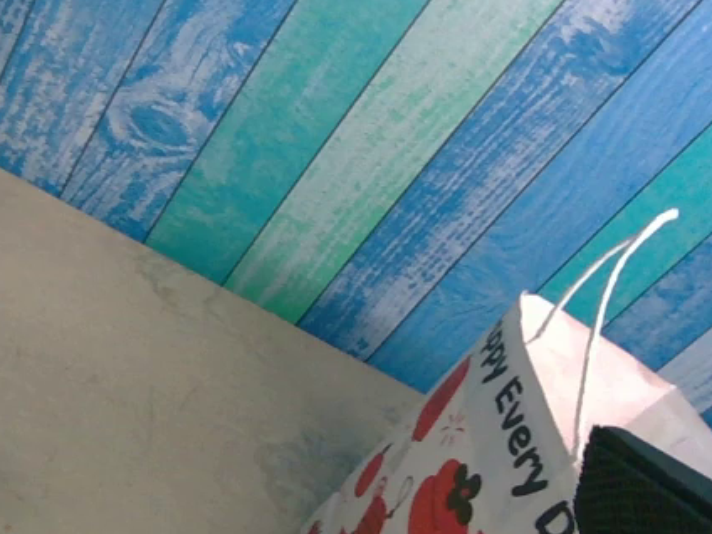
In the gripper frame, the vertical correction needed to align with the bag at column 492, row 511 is 16.3 centimeters down.
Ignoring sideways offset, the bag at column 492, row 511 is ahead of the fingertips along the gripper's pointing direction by 13.2 centimeters.
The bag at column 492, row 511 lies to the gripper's right.
